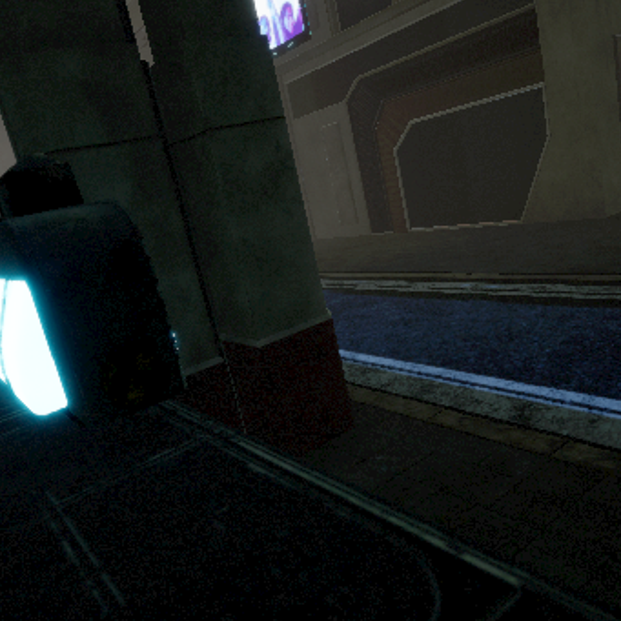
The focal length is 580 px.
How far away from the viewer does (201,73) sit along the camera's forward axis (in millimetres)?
4481

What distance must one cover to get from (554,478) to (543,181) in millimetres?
11779

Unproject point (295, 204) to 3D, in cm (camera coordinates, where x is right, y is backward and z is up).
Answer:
(-13, -505, 91)

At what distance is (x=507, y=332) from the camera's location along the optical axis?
288 inches

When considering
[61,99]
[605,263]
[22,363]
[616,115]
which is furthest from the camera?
[616,115]

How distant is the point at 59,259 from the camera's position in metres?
0.96

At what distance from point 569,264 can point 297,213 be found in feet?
21.3

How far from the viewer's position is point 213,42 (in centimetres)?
452

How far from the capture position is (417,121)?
662 inches

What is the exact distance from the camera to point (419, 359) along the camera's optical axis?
7.04 m

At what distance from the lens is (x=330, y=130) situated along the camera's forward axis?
19879mm

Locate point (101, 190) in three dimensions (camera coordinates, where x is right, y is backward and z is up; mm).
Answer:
(-1473, -4097, 842)

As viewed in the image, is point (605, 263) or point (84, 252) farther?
point (605, 263)

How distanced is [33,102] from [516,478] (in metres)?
4.21

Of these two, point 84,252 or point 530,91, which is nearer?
point 84,252

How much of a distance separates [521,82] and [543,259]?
18.7ft

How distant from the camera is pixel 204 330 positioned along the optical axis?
461cm

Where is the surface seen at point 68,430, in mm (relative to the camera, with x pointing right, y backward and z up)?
(-485, -1157, -240)

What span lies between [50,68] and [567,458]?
177 inches

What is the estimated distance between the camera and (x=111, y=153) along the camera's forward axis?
13.5 feet

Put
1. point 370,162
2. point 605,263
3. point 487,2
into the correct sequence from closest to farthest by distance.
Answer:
point 605,263 → point 487,2 → point 370,162

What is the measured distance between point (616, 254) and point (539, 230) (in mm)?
3921
